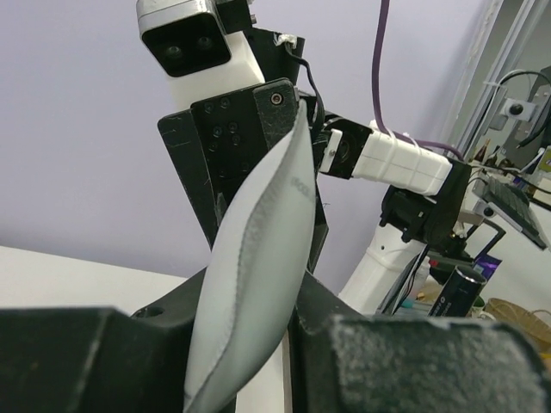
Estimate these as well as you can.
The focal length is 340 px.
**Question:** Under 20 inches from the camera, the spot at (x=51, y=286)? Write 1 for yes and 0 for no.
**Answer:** 0

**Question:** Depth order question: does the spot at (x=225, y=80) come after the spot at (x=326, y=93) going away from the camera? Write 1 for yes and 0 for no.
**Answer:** 0

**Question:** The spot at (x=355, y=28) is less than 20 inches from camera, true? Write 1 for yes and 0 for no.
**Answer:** 0

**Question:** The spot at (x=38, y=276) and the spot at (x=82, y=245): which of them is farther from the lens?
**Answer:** the spot at (x=82, y=245)

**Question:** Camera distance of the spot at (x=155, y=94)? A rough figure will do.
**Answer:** about 27 inches

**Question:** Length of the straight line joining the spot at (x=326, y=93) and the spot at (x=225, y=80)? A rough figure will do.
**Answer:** about 22 inches

